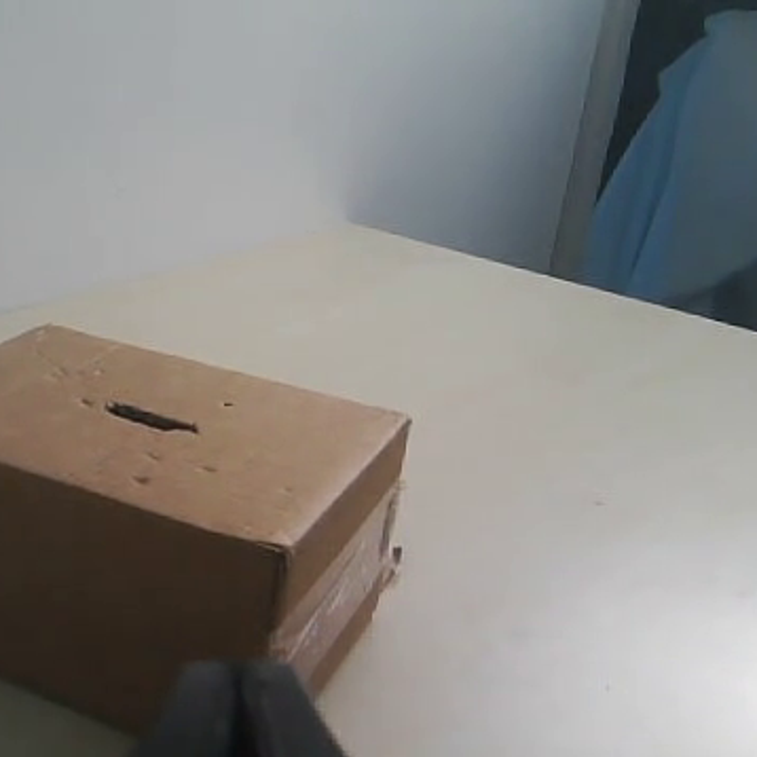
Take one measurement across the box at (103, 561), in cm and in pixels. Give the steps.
Physical span ≈ 16.4 cm
Opposite edges: (67, 706), (157, 353)
Span in the image = sqrt((157 - 67)^2 + (706 - 353)^2) = 364 px
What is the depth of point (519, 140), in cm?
132.7
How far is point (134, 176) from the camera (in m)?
0.86
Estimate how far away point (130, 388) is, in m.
0.45
